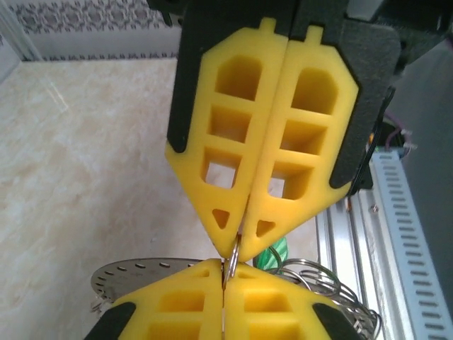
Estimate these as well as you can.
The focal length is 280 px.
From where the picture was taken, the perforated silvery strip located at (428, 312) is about 29 centimeters away.
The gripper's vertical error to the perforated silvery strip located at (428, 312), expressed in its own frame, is 19 centimeters down.
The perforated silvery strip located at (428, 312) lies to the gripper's right.
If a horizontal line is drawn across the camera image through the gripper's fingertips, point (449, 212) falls above it.
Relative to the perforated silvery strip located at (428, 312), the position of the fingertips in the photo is higher.
